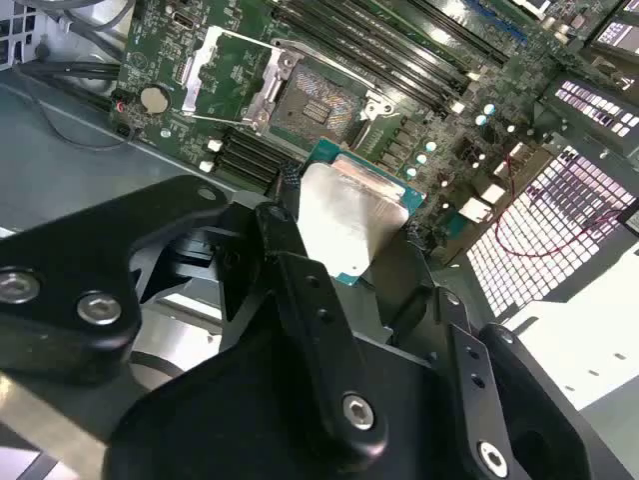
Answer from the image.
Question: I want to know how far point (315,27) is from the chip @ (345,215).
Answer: 186 millimeters.

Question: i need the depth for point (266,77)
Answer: 285 millimeters.

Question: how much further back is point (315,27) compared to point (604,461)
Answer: 190 millimeters.

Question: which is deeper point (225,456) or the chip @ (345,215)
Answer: The chip @ (345,215).

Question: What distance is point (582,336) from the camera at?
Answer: 466 millimeters.

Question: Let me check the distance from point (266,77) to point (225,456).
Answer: 273 millimeters.

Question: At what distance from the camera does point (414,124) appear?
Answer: 304 millimeters.

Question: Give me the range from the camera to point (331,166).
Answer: 137 millimeters.

